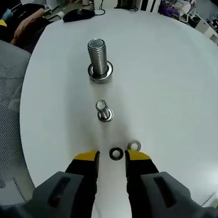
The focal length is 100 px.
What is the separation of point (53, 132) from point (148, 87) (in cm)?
17.5

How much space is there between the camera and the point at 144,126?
0.136m

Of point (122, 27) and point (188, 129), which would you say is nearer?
point (188, 129)

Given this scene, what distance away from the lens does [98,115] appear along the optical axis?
13.8 cm

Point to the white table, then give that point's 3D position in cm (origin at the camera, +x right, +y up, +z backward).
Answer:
(174, 81), at (13.1, 5.3, -15.2)

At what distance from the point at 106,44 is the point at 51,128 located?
195 mm

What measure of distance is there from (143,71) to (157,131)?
10.6 centimetres

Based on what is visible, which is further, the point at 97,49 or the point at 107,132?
the point at 107,132

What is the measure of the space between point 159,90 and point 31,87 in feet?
0.846

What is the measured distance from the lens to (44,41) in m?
0.185

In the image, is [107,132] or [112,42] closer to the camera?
[107,132]

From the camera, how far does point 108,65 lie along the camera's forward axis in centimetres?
13.4

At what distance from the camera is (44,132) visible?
135 millimetres

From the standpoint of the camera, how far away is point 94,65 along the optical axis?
11.2cm

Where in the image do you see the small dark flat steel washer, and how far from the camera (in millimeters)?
(115, 153), 129 millimeters

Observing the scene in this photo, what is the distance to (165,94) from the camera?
0.146m

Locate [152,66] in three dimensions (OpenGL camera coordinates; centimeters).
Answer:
(8.5, 8.1, -15.7)

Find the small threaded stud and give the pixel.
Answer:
(103, 110)

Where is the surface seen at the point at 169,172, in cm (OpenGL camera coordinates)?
(11.1, -11.6, -11.9)

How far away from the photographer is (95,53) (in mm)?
90
